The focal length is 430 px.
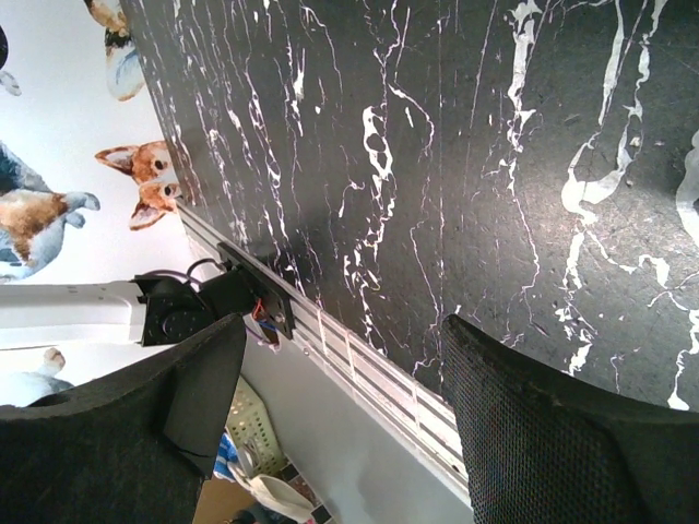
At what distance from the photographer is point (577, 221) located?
0.174 m

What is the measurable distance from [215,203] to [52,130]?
0.296 m

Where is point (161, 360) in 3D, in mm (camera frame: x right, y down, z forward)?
(-43, 21, 97)

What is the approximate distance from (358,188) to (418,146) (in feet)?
0.232

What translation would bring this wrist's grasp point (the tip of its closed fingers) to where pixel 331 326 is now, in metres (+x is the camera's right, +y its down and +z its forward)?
(-0.016, 0.040, 0.278)

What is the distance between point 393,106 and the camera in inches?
9.21

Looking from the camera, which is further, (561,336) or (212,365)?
(561,336)

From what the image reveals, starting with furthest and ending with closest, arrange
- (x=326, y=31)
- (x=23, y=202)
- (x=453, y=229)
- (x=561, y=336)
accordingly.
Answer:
(x=23, y=202) → (x=326, y=31) → (x=453, y=229) → (x=561, y=336)

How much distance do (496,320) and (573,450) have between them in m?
0.179

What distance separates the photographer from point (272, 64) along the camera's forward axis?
0.321 meters

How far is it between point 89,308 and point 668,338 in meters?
0.472

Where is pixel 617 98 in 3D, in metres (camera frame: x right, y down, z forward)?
(0.091, -0.057, 0.145)

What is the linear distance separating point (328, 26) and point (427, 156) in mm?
102

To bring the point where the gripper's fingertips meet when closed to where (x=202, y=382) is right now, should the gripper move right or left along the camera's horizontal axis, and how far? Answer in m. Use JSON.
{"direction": "left", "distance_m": 0.033}

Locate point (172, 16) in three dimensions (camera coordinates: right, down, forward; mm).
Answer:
(-189, -265, 449)

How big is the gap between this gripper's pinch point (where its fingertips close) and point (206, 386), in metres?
0.055

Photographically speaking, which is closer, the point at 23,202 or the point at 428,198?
the point at 428,198

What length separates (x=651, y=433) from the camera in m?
0.047

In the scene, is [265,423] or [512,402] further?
[265,423]

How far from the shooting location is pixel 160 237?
79.3 cm

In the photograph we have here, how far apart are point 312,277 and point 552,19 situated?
30.3cm

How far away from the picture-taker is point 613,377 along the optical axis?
18.9cm

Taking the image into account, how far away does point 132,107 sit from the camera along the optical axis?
69.4cm

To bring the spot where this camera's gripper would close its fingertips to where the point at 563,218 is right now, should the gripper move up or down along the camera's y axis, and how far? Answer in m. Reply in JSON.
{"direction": "up", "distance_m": 0.040}

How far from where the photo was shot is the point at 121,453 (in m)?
0.067

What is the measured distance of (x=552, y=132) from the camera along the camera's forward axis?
6.63 inches

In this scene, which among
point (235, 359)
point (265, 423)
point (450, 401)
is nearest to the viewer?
point (235, 359)
